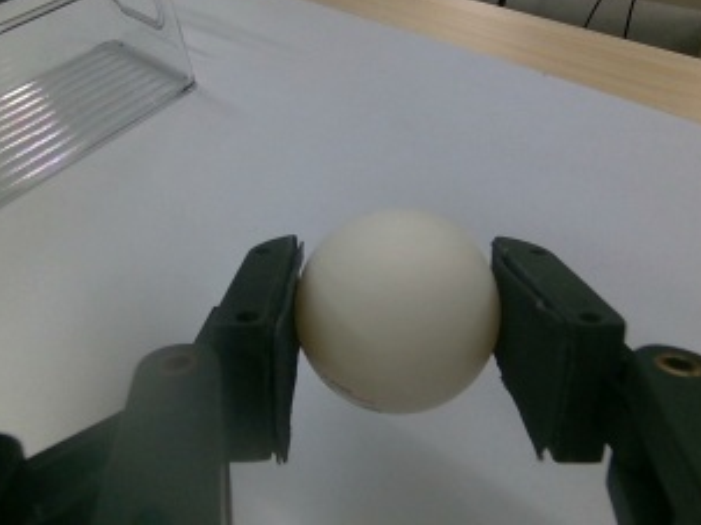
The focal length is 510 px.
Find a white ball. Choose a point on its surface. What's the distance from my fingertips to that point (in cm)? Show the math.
Where the fingertips would meet: at (389, 284), depth ≈ 11.2 cm
White ball: at (395, 293), depth ≈ 7.0 cm
Forward = object depth − fingertip depth = 7.0 − 11.2 = -4.2 cm
Right of the fingertips ≈ -0.2 cm
Down from the fingertips ≈ -0.2 cm
Straight-line distance = √(forward² + right² + down²) = √((-4.2)² + (-0.2)² + (-0.2)²) = 4.2 cm
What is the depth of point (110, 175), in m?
0.252
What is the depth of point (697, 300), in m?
0.188
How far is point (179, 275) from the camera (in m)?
0.210
